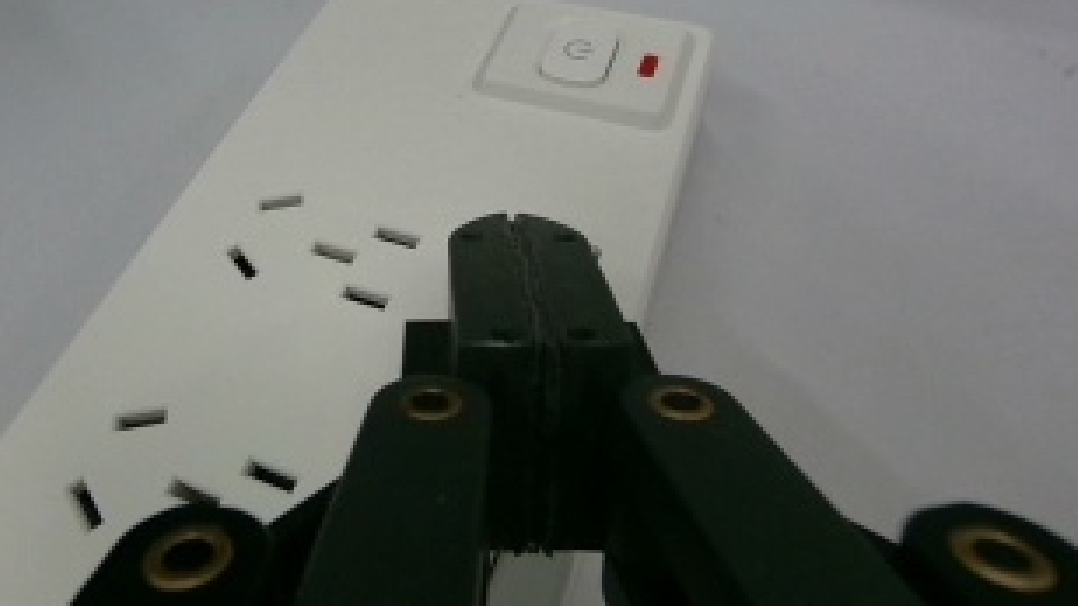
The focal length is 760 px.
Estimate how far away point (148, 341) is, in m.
0.122
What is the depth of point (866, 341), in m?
0.136
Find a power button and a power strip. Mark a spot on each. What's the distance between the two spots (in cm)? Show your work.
Power button: at (579, 50), depth ~ 15.0 cm
Power strip: at (460, 103), depth ~ 14.7 cm
Offset in the image plane ~ 2.6 cm
Depth offset = 15.0 - 14.7 = 0.3 cm
Total distance = sqrt(offset in the image plane**2 + depth offset**2) = sqrt(2.6**2 + 0.3**2) = 2.6 cm
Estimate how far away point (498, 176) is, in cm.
13.5
